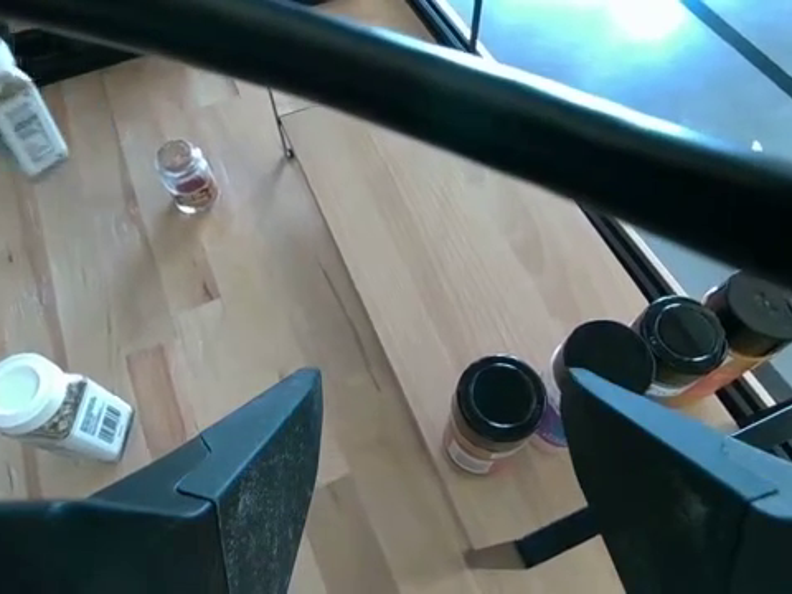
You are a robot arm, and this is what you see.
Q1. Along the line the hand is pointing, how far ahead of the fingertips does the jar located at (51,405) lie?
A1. 17.5 cm.

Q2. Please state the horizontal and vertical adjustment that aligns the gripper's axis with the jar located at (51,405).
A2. 21.4 cm to the left / 11.3 cm down.

